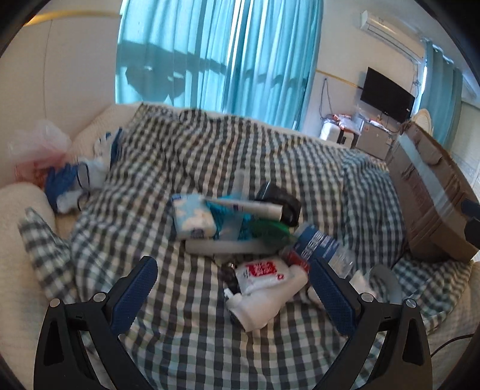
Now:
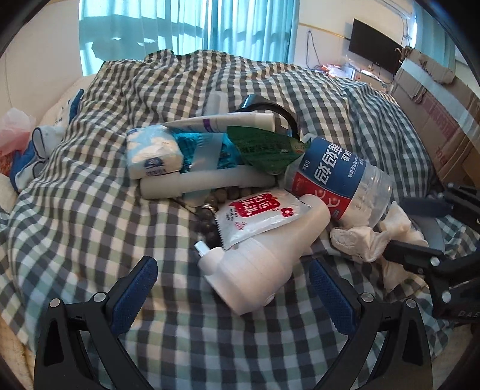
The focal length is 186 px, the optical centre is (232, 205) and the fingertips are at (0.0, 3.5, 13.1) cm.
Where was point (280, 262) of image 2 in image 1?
[273, 305]
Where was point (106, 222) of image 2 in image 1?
[162, 268]
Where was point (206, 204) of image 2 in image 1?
[229, 263]
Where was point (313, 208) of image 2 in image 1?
[295, 276]
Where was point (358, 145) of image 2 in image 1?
[343, 222]
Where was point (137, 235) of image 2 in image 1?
[182, 278]
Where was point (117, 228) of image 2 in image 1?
[169, 273]
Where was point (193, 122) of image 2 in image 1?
[225, 203]
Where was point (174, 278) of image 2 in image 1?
[208, 308]
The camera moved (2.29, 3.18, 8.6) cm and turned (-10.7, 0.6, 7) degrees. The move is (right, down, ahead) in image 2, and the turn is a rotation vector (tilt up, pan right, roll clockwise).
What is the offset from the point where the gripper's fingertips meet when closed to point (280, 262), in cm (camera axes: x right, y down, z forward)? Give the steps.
In image 1: (273, 305)
Lens distortion: too large to triangulate
Depth ≈ 10.1 cm
Right of the camera ≈ 2.8 cm
Down from the camera ≈ 3.3 cm
Offset = (right, down, depth) - fingertips = (2.8, 3.3, 10.1) - (0.0, 3.5, 13.1) = (2.8, -0.2, -3.0) cm
Between the fingers? maybe
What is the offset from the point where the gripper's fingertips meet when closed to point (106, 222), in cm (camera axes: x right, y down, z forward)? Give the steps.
In image 1: (162, 268)
Lens distortion: too large to triangulate
Depth ≈ 12.3 cm
Right of the camera ≈ -10.1 cm
Down from the camera ≈ 1.3 cm
Offset = (right, down, depth) - fingertips = (-10.1, 1.3, 12.3) - (0.0, 3.5, 13.1) = (-10.1, -2.2, -0.8) cm
Between the fingers? no
